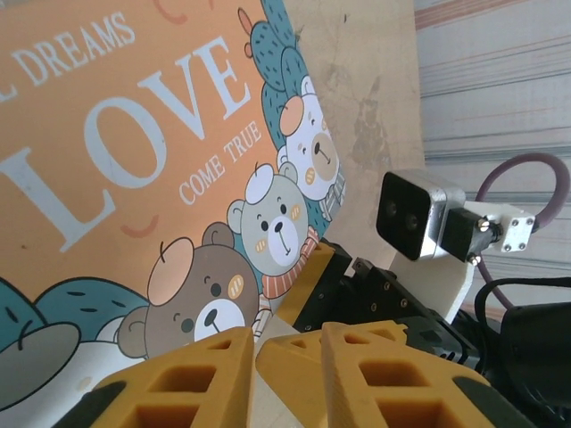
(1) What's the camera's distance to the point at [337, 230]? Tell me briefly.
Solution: It's about 33.8 cm away.
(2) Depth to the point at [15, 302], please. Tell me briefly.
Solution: It's about 7.8 cm away.
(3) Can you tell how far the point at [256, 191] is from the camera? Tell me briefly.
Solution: That's 13.9 cm.
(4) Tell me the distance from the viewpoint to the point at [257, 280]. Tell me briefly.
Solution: Around 14.1 cm.
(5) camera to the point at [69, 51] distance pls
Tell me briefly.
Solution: Somewhere near 8.4 cm.
